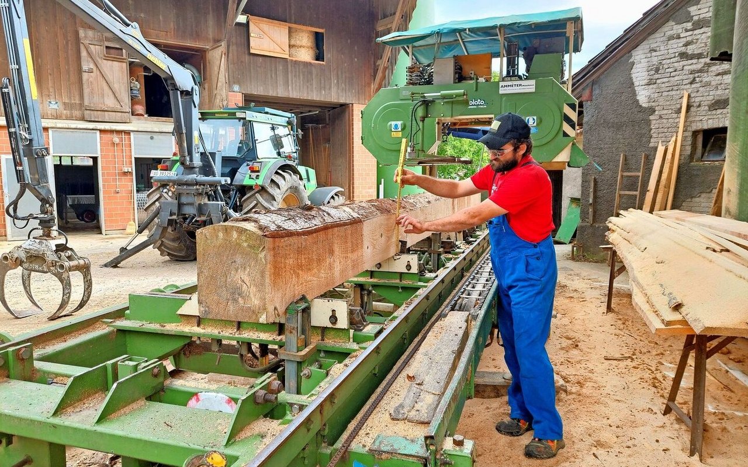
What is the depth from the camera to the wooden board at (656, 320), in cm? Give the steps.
Edge pixels: (629, 285), (694, 334)
True size across the view ≈ 39.5 cm
Size in pixels = √((694 - 629)² + (334 - 285)²) = 81 px
Focal length ≈ 510 px
Distance from the camera = focal length × true size / size in pixels = 510 × 39.5 / 81 = 248.7 cm
